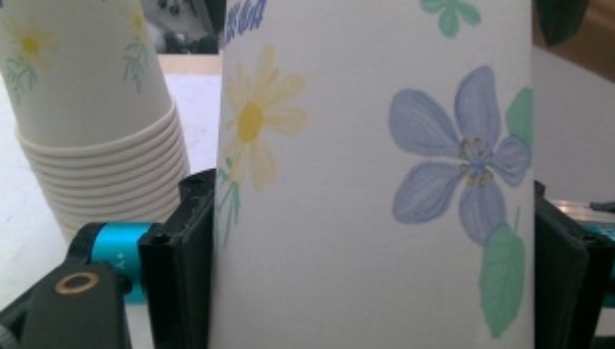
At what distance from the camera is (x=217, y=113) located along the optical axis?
440mm

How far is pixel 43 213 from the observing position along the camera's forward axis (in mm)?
309

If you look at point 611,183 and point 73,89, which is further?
point 611,183

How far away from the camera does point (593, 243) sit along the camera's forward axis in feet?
0.221

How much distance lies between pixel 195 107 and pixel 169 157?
250mm

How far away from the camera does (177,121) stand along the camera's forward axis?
22.1 centimetres

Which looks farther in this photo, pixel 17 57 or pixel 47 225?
pixel 47 225

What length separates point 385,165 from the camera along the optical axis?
62 mm

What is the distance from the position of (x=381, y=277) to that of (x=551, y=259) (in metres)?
0.033

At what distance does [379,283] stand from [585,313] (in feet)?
0.122

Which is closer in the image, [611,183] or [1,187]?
[1,187]

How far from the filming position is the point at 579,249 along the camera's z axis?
67 millimetres

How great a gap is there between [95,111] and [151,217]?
5.9cm

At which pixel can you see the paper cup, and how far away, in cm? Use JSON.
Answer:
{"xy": [373, 205], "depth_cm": 6.1}

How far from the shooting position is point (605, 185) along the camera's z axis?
138.0 centimetres

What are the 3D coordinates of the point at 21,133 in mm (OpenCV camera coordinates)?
(-125, -18, 192)

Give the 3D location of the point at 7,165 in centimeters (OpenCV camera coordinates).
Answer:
(-24.8, -0.7, 36.2)

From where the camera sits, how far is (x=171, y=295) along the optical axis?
7.5 centimetres
